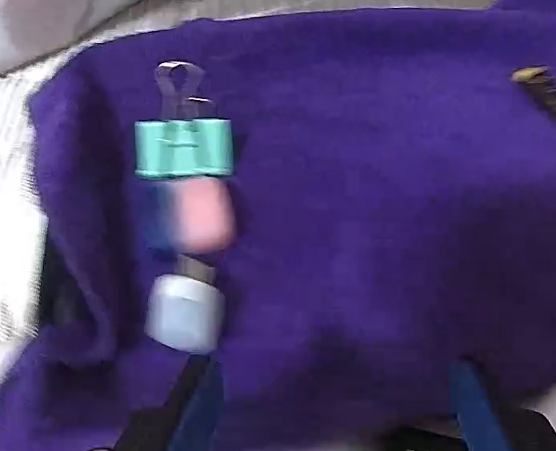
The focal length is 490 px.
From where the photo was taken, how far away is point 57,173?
7.84 inches

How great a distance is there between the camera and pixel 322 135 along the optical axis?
0.248 meters

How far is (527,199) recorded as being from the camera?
8.80 inches

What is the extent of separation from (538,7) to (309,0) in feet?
0.532

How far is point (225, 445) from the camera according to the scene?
0.493ft

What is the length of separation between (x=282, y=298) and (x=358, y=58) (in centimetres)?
14.9

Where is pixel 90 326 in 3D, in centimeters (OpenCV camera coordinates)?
(-7.2, 3.7, 17.5)

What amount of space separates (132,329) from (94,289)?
0.025 metres

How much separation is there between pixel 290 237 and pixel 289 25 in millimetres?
121

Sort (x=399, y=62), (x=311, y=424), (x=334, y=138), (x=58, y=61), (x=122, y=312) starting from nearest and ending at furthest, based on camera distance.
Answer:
(x=311, y=424) → (x=122, y=312) → (x=334, y=138) → (x=399, y=62) → (x=58, y=61)

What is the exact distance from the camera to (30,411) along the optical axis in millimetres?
143

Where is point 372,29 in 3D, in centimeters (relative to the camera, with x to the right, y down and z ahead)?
(5.1, -11.2, 26.0)

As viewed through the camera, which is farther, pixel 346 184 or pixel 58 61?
pixel 58 61

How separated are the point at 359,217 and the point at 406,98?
0.087m

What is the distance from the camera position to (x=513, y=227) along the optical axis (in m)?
0.215

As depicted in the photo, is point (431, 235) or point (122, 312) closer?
point (122, 312)

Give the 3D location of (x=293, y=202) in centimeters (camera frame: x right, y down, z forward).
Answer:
(0.7, -1.0, 22.5)

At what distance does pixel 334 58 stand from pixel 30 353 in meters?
0.214

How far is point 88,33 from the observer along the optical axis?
316mm

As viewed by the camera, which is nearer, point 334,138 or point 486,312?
point 486,312

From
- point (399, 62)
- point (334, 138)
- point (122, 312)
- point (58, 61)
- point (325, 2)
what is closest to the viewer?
point (122, 312)

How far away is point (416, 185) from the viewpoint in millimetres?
229

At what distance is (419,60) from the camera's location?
27.1 cm
